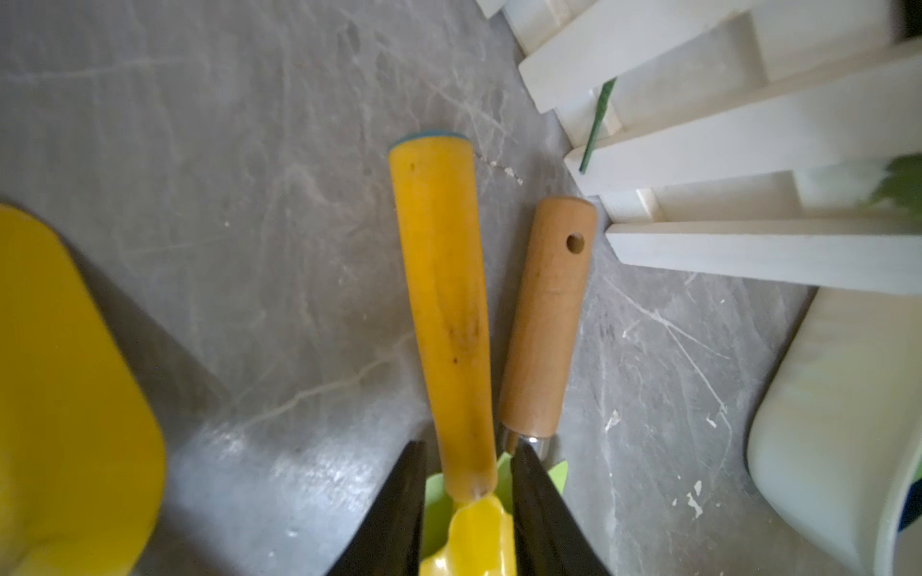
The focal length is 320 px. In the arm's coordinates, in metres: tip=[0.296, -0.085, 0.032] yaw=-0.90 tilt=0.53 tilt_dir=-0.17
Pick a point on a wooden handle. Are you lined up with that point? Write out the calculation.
Wooden handle: at (544, 318)
Spot straight below the gripper: (462, 461)
Error right in the image ≈ 0.035 m
Error up in the image ≈ 0.035 m
Image right, in the arm's axes = (cos(yaw), sin(yaw)) = (cos(-0.90), sin(-0.90)) = (0.622, -0.783)
Image up, in the arm's axes = (-sin(yaw), cos(yaw)) = (0.783, 0.622)
Move = error right × image right + error up × image up = 0.035 × (0.622, -0.783) + 0.035 × (0.783, 0.622) = (0.049, -0.006) m
New position = tip + move = (0.296, -0.085) + (0.049, -0.006) = (0.345, -0.091) m
Length of the move = √(0.049² + (-0.006)²) = 0.049 m
Lined up (within 0.02 m)? 0.049 ≥ 0.02, so no
